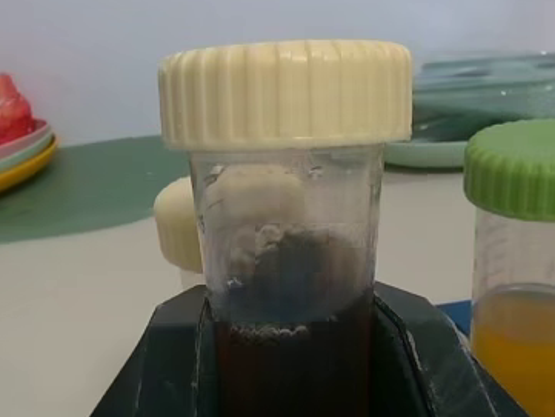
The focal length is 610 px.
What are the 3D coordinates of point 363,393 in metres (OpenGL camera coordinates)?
(0.012, -0.025, -0.083)

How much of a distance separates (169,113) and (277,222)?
1.9 cm

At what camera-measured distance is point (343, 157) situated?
0.248ft

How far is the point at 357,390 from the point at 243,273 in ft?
0.074

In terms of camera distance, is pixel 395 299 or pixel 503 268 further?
pixel 503 268

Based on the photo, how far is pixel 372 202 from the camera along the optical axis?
0.265ft

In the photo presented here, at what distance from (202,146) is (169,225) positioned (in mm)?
57

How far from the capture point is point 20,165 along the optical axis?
489 millimetres

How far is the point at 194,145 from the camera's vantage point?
0.244ft

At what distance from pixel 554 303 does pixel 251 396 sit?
9.3 cm

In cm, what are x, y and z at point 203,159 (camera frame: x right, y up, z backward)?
(-0.9, 0.6, -7.7)

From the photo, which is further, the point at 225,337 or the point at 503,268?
the point at 503,268

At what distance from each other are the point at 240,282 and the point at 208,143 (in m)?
0.018

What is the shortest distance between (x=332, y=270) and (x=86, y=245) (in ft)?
1.123

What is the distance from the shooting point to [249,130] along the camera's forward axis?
0.071 meters

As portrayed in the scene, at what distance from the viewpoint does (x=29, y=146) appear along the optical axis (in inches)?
19.82

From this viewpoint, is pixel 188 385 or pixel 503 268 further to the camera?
pixel 503 268

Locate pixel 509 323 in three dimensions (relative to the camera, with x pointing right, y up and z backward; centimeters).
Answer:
(5.6, -2.8, -15.0)

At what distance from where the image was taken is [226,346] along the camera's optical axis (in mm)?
81

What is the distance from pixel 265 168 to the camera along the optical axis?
0.243ft

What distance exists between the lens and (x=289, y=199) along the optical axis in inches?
2.96
